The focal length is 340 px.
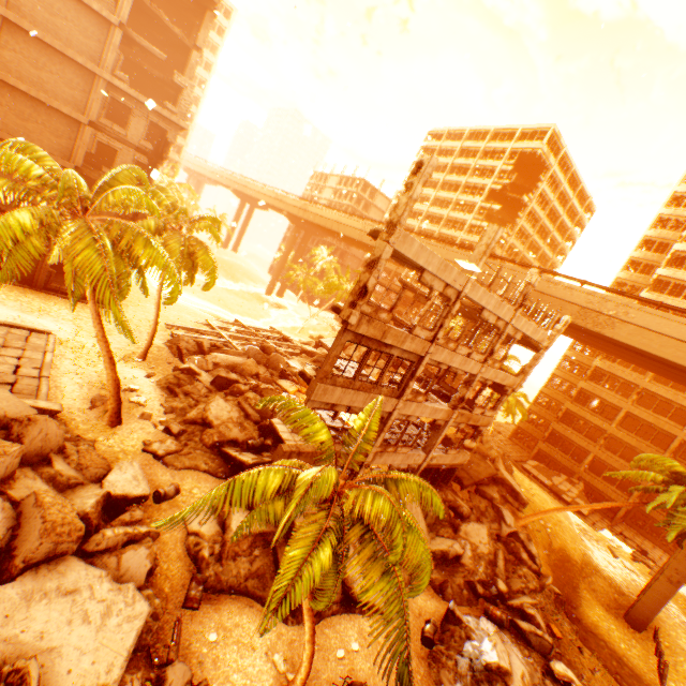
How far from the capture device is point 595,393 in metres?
40.2

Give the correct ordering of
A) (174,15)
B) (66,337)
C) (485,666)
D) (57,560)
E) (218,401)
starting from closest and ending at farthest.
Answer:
(57,560) < (485,666) < (218,401) < (66,337) < (174,15)

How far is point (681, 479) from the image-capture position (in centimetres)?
1942

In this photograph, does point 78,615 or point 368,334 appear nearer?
point 78,615

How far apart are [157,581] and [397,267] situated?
6027cm

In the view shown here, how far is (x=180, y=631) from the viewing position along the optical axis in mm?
10188

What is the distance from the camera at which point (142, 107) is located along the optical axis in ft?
78.6

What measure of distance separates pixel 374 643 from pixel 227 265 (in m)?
75.8

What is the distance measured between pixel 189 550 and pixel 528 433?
161ft

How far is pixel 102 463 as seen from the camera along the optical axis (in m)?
13.3

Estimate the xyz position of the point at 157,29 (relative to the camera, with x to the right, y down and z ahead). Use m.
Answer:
(-14.61, -24.62, 26.94)

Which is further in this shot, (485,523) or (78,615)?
(485,523)

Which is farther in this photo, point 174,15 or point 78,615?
point 174,15

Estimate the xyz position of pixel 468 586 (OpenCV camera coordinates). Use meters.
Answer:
(6.02, 11.66, 16.41)

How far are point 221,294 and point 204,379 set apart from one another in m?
44.1

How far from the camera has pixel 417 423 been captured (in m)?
23.8

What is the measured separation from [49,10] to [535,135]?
5859 centimetres

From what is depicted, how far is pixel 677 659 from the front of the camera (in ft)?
76.0

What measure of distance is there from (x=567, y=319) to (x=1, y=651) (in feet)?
91.2

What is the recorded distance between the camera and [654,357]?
82.3 ft

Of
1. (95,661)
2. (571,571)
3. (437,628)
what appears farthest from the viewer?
(571,571)

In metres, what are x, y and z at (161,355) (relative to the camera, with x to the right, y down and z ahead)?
(-12.91, 0.88, 24.38)

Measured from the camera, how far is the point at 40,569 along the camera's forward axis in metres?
8.76
